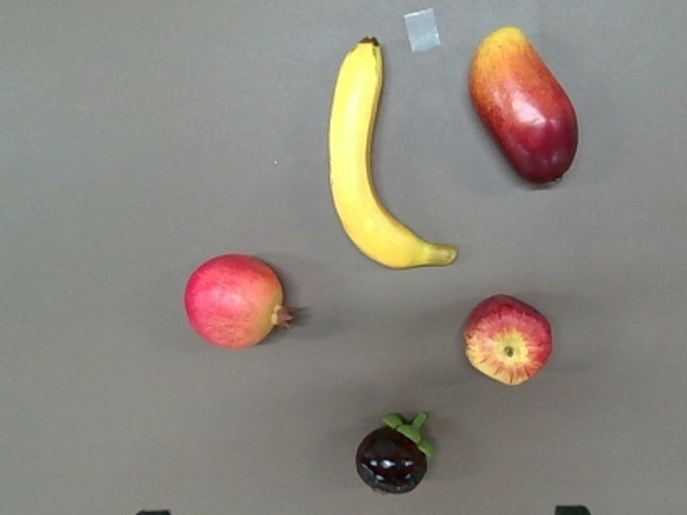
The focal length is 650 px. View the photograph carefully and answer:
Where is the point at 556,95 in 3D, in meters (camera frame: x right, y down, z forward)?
(0.158, -0.121, 0.471)

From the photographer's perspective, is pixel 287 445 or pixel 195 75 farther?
pixel 287 445

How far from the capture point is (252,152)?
0.561 metres

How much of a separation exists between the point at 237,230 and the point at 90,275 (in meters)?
0.142

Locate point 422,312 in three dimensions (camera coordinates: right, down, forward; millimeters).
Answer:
(70, 48, 560)

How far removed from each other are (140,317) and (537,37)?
0.419 meters

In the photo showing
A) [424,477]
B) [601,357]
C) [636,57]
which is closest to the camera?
[636,57]

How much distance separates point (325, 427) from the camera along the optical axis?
59.2 cm

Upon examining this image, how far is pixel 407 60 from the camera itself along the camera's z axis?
529mm

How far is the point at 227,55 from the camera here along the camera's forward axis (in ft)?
1.805

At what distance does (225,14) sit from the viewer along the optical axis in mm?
545

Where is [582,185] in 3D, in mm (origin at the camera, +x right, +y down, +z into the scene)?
(199, -60, 522)

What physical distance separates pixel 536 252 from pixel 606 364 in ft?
0.387

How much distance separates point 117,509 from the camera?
2.101ft

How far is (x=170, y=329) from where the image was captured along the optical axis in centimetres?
59.9

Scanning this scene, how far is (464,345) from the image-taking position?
55.9 centimetres

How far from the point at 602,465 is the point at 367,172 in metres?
0.336

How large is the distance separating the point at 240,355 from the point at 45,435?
212 millimetres

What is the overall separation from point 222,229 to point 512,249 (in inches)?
9.88

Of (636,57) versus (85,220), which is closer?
(636,57)

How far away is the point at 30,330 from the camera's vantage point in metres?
0.620

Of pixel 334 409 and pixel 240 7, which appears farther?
pixel 334 409

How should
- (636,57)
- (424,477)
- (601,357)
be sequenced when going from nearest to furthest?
(636,57)
(601,357)
(424,477)
